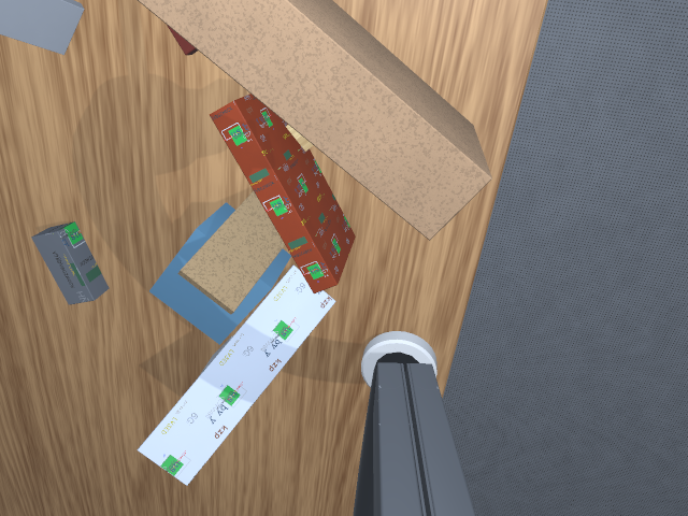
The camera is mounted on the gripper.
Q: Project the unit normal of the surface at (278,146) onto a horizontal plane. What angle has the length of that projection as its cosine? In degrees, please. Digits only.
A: 0
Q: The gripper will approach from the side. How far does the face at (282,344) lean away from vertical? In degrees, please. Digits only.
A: 53
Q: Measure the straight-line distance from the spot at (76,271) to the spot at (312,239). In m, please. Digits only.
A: 0.33
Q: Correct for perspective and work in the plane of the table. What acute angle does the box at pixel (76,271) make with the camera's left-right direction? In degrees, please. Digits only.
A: 75
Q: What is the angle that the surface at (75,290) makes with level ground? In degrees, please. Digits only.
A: 0
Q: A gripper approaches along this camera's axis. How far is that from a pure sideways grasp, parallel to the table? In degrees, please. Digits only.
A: 63
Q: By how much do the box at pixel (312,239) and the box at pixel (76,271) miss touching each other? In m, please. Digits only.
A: 0.28
